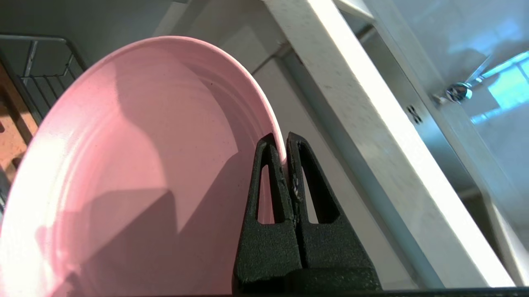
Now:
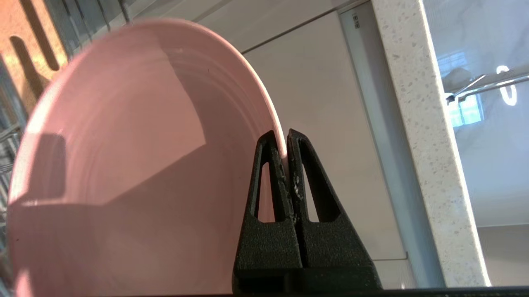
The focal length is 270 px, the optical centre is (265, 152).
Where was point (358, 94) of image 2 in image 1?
[312, 126]
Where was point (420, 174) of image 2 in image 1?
[389, 192]
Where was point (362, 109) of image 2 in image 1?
[319, 139]
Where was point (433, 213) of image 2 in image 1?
[416, 229]
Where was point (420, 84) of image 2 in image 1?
[357, 108]
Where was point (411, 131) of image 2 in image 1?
[365, 152]
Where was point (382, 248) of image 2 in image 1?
[384, 272]
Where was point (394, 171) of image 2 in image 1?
[368, 191]
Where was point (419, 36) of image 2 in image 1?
[340, 65]
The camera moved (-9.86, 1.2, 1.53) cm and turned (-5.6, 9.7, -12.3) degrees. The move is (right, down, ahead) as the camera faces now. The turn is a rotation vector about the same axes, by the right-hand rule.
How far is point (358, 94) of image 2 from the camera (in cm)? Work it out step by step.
In image 1: (312, 126)
Lens distortion: small
Corrected for the turn = (312, 126) rotated by (5.6, -9.7, 12.3) degrees = (274, 106)
Disparity in x = 274 − 358 = -84 px
Pixels from centre = 274 − 265 = 9 px
Depth = (focal length × move right − pixels from centre × move ahead) ÷ disparity = (270 × (-9.86) − 9 × 1.53) ÷ (-84) = (-2662.2 − 13.77) ÷ (-84) = -2675.97 ÷ (-84) = 31.9 cm
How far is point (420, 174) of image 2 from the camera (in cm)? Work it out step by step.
In image 1: (389, 192)
Lens distortion: small
Corrected for the turn = (389, 192) rotated by (5.6, -9.7, 12.3) degrees = (329, 183)
Disparity in x = 329 − 420 = -91 px
Pixels from centre = 329 − 265 = 64 px
Depth = (focal length × move right − pixels from centre × move ahead) ÷ disparity = (270 × (-9.86) − 64 × 1.53) ÷ (-91) = (-2662.2 − 97.92) ÷ (-91) = -2760.12 ÷ (-91) = 30.3 cm
